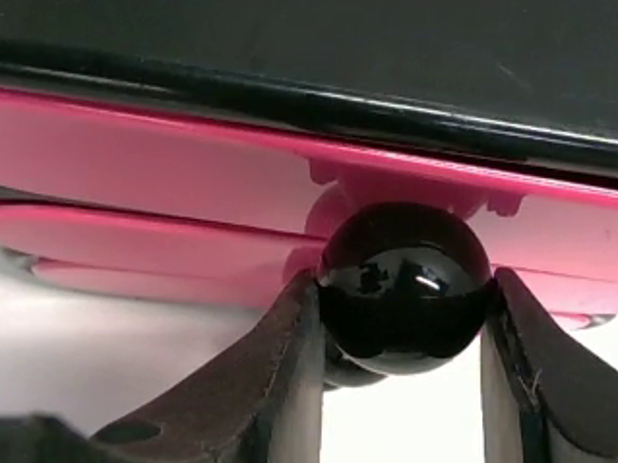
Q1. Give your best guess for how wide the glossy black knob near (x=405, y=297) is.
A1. 29 mm

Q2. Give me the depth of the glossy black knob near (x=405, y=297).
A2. 126 mm

